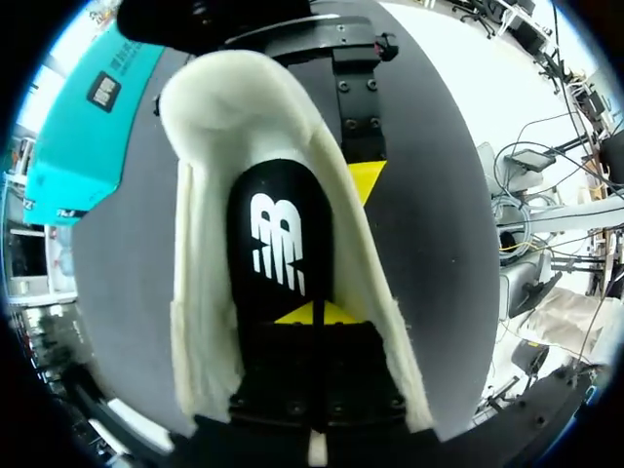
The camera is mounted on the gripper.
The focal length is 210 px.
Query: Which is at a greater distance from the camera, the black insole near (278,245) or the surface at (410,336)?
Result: the surface at (410,336)
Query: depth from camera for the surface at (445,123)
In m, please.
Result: about 0.147 m
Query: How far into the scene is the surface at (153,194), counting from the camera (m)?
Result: about 0.162 m
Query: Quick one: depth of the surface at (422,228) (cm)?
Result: about 14.3 cm
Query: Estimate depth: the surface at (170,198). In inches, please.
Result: about 6.3 in
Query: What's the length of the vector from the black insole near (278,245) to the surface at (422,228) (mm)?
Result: about 108 mm
